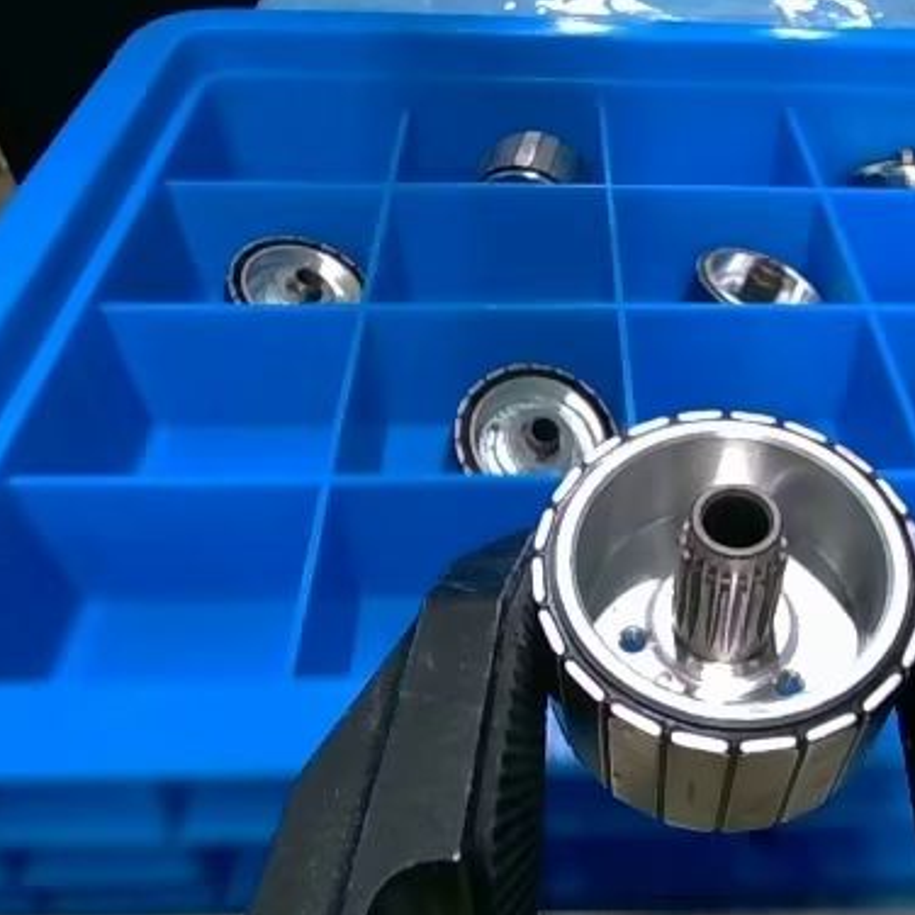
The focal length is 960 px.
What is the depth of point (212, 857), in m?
0.123
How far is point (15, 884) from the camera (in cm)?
12.6
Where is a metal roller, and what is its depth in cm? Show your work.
Position in the image: (728, 616)
Edges: (623, 801), (809, 429)
Size in the image = √((809 − 623)² + (801 − 429)²) = 416 px
Actual size ≈ 3.8 cm
Distance = focal length × actual size ÷ size in the image = 960 × 3.8 ÷ 416 = 8.8 cm
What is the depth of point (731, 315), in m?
0.203
